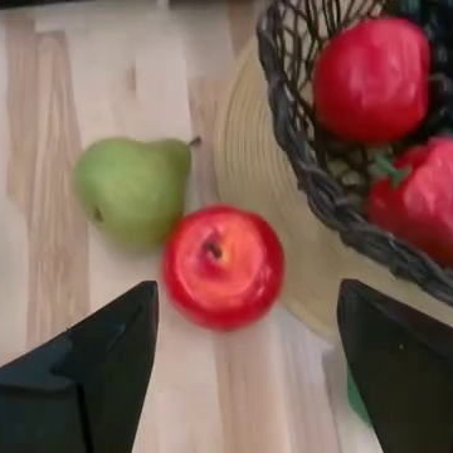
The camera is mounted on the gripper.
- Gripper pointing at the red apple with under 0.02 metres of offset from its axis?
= no
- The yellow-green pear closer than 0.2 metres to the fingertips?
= yes
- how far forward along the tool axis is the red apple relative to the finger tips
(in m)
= 0.116
